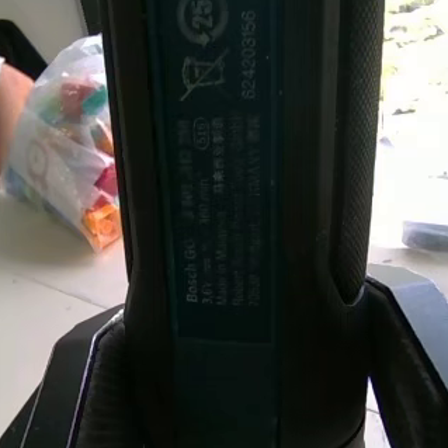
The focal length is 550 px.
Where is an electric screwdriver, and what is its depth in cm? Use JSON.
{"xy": [243, 59], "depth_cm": 6.0}
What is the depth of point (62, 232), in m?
0.469
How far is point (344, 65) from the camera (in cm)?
6.1
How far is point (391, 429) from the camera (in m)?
0.074
